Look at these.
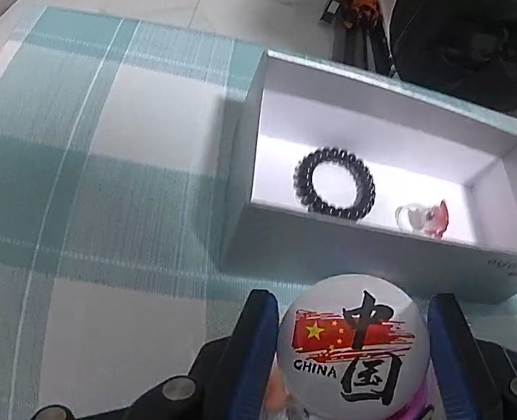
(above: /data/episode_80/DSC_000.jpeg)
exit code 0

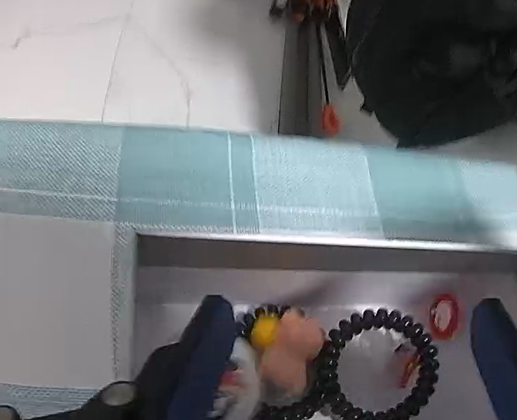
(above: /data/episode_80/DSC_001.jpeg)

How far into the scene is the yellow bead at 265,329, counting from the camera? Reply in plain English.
It's roughly 175 millimeters from the lens.

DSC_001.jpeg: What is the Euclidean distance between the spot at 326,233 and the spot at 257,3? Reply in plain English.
Estimated: 972 millimeters.

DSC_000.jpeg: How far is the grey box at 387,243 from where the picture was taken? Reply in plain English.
The camera is 188 millimeters from the grey box at 387,243.

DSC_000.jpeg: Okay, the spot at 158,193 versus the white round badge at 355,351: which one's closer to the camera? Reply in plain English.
The white round badge at 355,351 sits closer.

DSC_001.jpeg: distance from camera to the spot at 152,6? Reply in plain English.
922 millimeters from the camera.

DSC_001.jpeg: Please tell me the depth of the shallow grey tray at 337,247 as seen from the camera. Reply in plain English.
That's 152 millimeters.

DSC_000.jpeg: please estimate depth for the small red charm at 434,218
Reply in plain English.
Roughly 259 millimeters.

